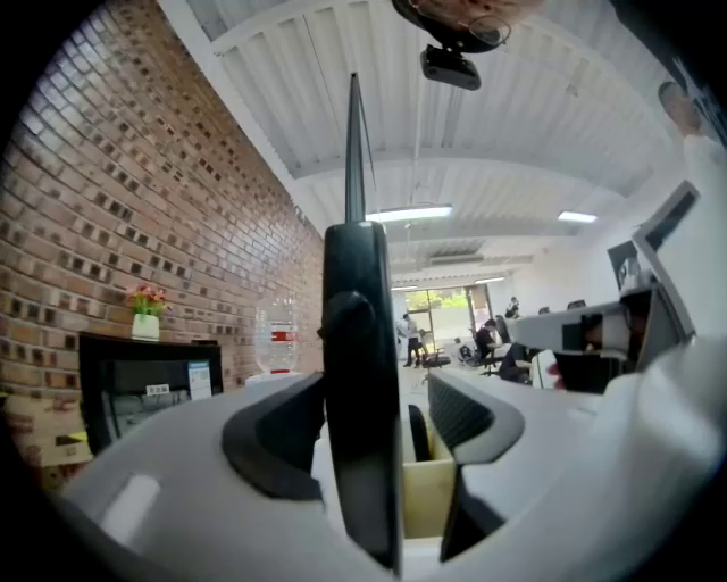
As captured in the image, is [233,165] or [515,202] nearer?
[233,165]

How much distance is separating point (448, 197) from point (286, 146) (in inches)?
76.45

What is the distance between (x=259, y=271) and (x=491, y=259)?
4594 mm

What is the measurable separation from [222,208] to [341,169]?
1.110 m

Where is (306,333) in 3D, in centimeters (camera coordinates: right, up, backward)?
(-56.6, -42.2, -153.2)

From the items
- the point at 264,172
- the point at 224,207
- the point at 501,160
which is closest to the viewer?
the point at 224,207

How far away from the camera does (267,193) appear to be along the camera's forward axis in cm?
107.9

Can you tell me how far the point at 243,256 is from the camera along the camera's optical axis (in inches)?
34.85

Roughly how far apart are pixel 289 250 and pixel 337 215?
1168mm

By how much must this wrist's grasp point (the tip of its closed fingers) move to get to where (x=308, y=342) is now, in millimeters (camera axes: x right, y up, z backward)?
(-562, -463, -1441)

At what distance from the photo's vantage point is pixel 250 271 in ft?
3.079

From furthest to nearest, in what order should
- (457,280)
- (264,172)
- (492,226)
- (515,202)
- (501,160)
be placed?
(457,280)
(492,226)
(515,202)
(501,160)
(264,172)

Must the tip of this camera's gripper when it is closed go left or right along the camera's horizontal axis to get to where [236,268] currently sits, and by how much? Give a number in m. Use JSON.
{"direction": "left", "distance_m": 0.739}

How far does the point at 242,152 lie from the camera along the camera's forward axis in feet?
2.562

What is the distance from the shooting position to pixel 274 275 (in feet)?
3.833

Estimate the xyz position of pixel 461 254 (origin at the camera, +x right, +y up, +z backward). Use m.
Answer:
(2.046, 0.746, -3.383)

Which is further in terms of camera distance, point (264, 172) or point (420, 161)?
point (420, 161)

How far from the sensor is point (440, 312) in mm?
4136

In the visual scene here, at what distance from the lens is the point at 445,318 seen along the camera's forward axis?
4079 millimetres

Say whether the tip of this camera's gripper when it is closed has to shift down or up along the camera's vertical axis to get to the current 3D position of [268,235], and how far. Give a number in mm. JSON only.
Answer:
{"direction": "up", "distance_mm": 437}

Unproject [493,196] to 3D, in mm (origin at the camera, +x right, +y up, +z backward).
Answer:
(1716, 1254, -1844)

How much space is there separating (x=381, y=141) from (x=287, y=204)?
1.022 meters

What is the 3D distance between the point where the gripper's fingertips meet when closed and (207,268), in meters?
0.946

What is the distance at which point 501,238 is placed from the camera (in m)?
2.481

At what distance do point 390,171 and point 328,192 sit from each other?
74.4 centimetres

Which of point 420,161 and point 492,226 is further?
point 492,226

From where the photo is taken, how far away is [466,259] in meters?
3.255
